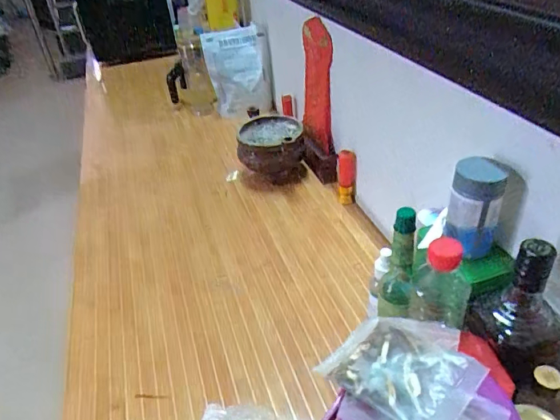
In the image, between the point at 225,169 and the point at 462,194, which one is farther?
the point at 225,169

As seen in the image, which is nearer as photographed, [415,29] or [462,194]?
[462,194]

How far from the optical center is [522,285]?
435 mm

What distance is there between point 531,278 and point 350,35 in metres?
0.436

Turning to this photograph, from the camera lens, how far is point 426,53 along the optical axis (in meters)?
0.807

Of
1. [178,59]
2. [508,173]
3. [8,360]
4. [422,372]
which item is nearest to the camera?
[422,372]

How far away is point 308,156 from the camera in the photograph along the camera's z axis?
1.013 m

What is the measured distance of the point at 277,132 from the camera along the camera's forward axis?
3.344ft

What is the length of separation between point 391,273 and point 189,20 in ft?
3.867

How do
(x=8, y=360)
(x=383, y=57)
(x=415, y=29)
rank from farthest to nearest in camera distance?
1. (x=8, y=360)
2. (x=415, y=29)
3. (x=383, y=57)

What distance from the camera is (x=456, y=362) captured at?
296 mm

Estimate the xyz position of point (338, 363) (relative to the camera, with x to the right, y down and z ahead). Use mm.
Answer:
(42, 112, 327)

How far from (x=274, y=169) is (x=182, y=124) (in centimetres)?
78.6

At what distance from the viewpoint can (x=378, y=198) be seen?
0.921 m

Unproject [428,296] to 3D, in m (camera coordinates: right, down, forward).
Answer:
(0.169, 0.098, 0.510)

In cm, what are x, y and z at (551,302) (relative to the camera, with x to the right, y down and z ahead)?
(28.1, 9.5, 46.5)

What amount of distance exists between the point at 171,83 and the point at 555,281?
48.21 inches

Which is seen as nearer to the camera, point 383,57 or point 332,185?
point 383,57

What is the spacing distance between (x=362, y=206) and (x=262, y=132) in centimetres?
28.7

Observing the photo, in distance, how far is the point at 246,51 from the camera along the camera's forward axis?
1163 mm

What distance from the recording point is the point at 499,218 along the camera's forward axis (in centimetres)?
47.6

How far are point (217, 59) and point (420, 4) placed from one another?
25.47 inches

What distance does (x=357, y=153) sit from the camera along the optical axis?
0.883m
